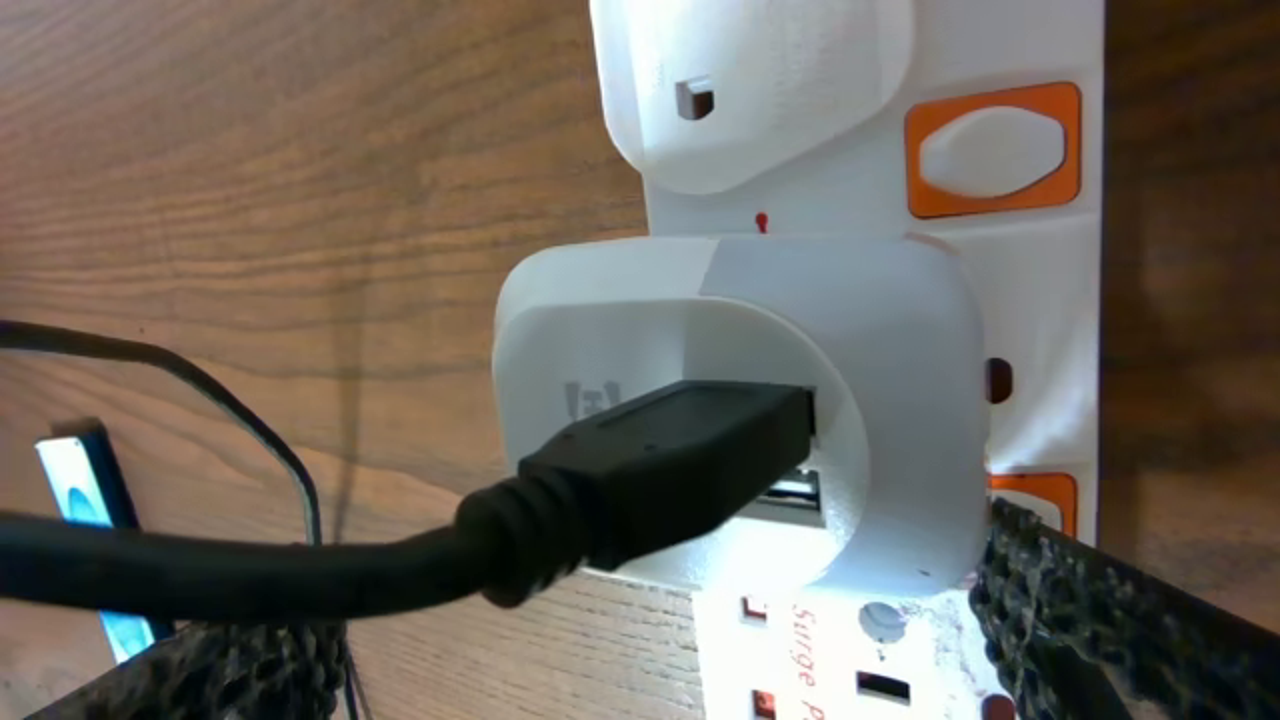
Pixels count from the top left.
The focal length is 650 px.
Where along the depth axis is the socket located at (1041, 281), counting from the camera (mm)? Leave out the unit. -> 87
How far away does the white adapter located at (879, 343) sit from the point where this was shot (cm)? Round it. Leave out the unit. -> 7
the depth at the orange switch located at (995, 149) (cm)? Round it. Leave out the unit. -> 8
